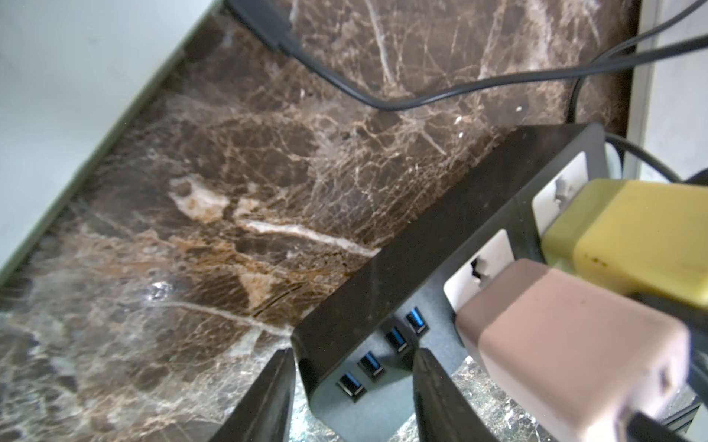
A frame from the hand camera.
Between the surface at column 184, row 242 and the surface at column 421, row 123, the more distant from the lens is the surface at column 421, row 123.
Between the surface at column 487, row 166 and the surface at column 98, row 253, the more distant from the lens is the surface at column 487, row 166.
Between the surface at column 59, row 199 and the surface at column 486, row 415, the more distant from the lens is the surface at column 486, row 415.
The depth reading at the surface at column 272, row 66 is 8.1 centimetres.
